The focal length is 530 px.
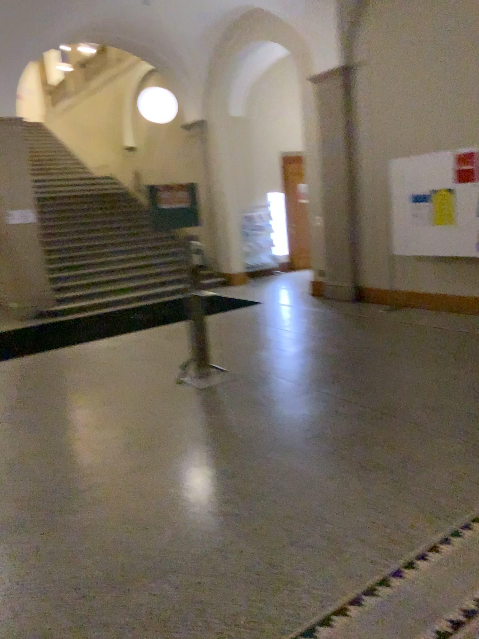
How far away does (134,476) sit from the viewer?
10.5 feet

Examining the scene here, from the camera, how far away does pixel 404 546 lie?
2.35 metres

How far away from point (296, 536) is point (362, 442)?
105 centimetres

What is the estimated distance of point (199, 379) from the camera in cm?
485

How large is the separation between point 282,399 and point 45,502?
1933 millimetres

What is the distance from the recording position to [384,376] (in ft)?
14.8

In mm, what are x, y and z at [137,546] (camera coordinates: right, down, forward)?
(-481, 1112, 2512)

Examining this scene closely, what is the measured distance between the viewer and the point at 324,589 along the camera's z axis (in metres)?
2.14

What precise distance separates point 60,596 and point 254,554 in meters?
0.84

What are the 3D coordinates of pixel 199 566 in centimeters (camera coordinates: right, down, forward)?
(-17, 112, 233)

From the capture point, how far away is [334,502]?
2736 millimetres

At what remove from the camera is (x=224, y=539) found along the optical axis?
2508mm

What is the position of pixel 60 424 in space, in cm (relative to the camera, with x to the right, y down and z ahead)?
(-140, 87, 413)

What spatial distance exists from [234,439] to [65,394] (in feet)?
6.54

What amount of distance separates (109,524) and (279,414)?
5.23ft

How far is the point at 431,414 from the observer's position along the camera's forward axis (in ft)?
12.2

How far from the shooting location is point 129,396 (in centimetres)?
461
